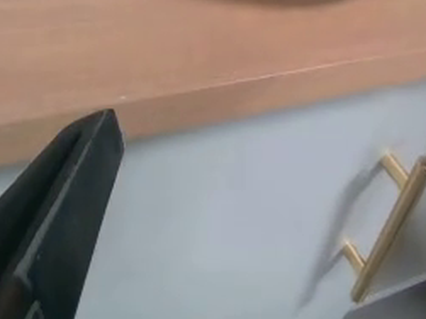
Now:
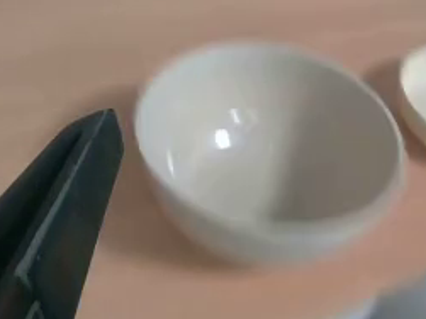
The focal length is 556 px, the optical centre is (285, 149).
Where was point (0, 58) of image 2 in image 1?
out of view
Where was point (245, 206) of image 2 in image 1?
out of view
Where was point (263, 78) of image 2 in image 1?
out of view
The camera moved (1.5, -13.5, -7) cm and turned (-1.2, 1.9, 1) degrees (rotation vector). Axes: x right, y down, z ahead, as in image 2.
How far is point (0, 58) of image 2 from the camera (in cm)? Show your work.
In image 1: out of view, so can't triangulate
Estimated depth ~ 40.0 cm
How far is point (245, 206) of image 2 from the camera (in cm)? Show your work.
In image 1: out of view, so can't triangulate
Estimated depth ~ 33.9 cm
